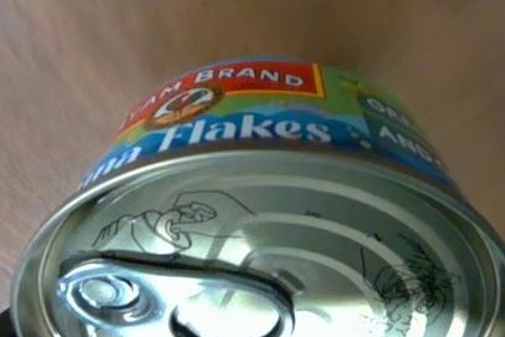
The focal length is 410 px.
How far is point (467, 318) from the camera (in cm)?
6.5
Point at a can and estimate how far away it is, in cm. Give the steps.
Position in the image: (268, 233)
Edges: (60, 208), (472, 208)
Apparent size = 472 - 60 = 412 px
True size: about 5.7 cm
Distance = focal length * true size / apparent size = 410 * 5.7 / 412 = 5.7 cm
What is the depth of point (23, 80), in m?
0.11
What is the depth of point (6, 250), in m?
0.13
